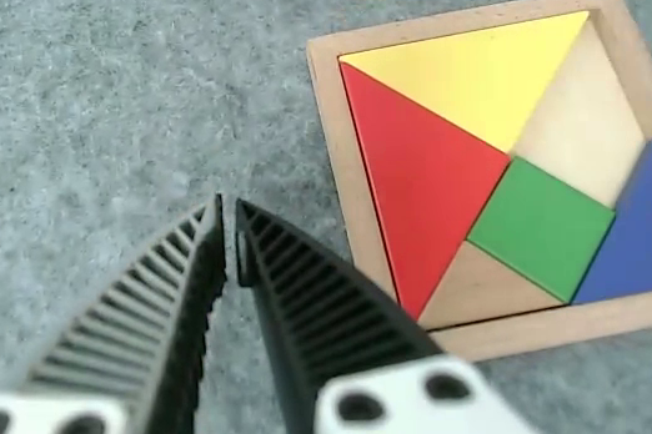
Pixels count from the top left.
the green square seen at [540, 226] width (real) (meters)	0.035
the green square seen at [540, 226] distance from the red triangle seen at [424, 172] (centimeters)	3.9
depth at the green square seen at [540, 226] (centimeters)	17.8
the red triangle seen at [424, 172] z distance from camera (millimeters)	183
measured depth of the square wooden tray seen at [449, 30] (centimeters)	19.7
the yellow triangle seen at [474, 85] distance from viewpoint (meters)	0.193
